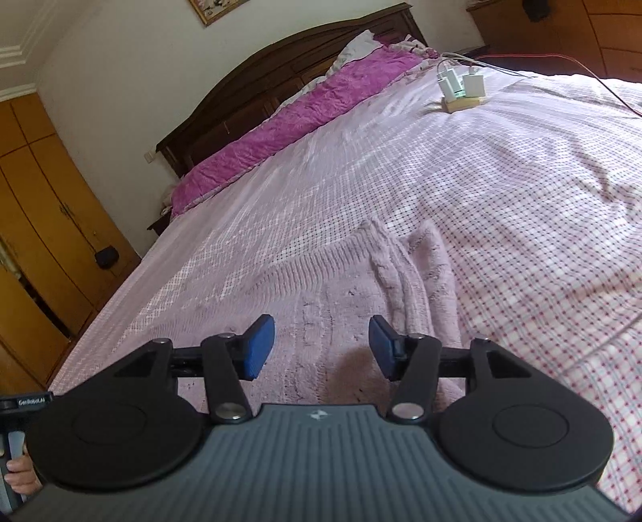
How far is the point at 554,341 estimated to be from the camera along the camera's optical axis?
11.9cm

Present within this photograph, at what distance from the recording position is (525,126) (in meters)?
0.34

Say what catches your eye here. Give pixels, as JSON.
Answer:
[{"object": "yellow wardrobe", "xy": [40, 200]}]

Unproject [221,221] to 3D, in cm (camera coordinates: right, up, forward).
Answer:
(-27.9, 8.6, 80.1)

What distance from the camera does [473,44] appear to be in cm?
166.8

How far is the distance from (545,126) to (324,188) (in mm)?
394

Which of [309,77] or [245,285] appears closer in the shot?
[245,285]

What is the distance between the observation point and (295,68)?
1.78 metres

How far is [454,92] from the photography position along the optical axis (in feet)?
2.02

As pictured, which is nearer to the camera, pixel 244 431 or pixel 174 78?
pixel 244 431

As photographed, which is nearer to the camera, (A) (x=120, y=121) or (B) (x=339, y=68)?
(B) (x=339, y=68)

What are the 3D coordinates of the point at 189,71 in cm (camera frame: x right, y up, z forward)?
(-98.0, 134.1, 176.8)

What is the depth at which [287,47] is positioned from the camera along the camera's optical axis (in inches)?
66.96

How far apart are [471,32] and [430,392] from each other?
8.438 feet

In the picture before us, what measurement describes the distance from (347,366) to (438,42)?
2.37m

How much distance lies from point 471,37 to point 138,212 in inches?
124.32

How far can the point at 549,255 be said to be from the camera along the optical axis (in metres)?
0.16

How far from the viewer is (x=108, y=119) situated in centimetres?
187.2
